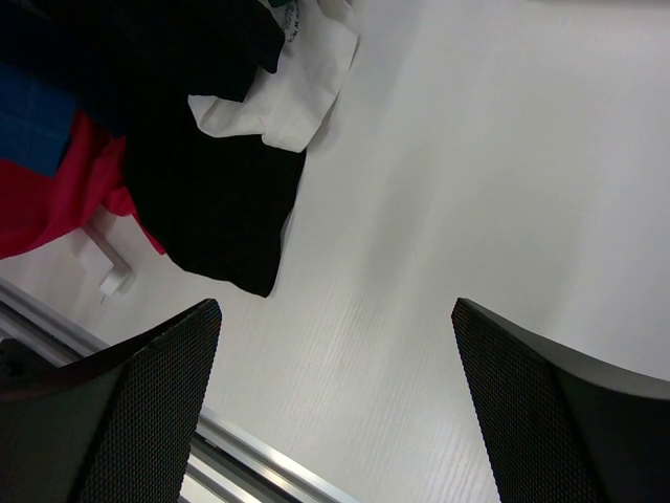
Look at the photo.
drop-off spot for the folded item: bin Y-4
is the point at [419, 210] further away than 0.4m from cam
no
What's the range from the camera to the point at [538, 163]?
about 0.321m
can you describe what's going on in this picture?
a bunch of cloths or clothes in black, white, red and blue is bunched up at the upper left, over a smooth pale surface. two dark textured gripper fingers poke in from the bottom corners, and there's a metal rail along the lower left. most of the right side is empty.
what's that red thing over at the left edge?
a piece of red fabric
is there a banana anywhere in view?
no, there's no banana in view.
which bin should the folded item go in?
it should go in bin Y-4.
